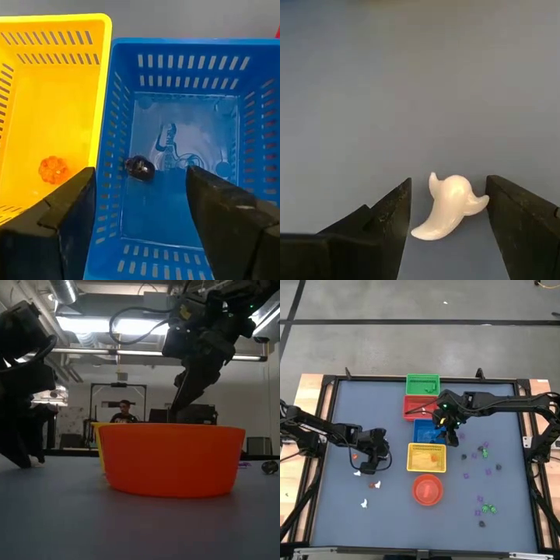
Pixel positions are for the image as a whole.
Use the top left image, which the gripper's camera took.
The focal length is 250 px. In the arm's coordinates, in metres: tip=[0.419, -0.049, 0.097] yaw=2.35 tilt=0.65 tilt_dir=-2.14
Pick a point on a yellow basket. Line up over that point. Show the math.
Yellow basket: pixel (24, 117)
Where the gripper would land: (149, 195)
Error right in the image: about -0.111 m
Error up in the image: about 0.071 m
Image right, in the arm's axes = (cos(yaw), sin(yaw)) = (cos(2.35), sin(2.35)) = (-0.703, 0.711)
Image up, in the arm's axes = (-sin(yaw), cos(yaw)) = (-0.711, -0.703)
Move = error right * image right + error up * image up = -0.111 * (-0.703, 0.711) + 0.071 * (-0.711, -0.703) = (0.028, -0.129) m
New position = tip + move = (0.419, -0.049) + (0.028, -0.129) = (0.447, -0.178) m
Length of the move = sqrt(0.028^2 + (-0.129)^2) = 0.132 m
Already lined up (within 0.02 m)? 0.132 >= 0.02, so no
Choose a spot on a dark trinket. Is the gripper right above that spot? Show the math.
Dark trinket: pixel (140, 168)
Where the gripper would land: (149, 195)
Error right in the image: about -0.005 m
Error up in the image: about 0.020 m
Image right, in the arm's axes = (cos(yaw), sin(yaw)) = (cos(2.35), sin(2.35)) = (-0.703, 0.711)
Image up, in the arm's axes = (-sin(yaw), cos(yaw)) = (-0.711, -0.703)
Move = error right * image right + error up * image up = -0.005 * (-0.703, 0.711) + 0.020 * (-0.711, -0.703) = (-0.011, -0.018) m
New position = tip + move = (0.419, -0.049) + (-0.011, -0.018) = (0.408, -0.067) m
Length of the move = sqrt((-0.011)^2 + (-0.018)^2) = 0.021 m
Lined up (within 0.02 m)? 0.021 >= 0.02, so no
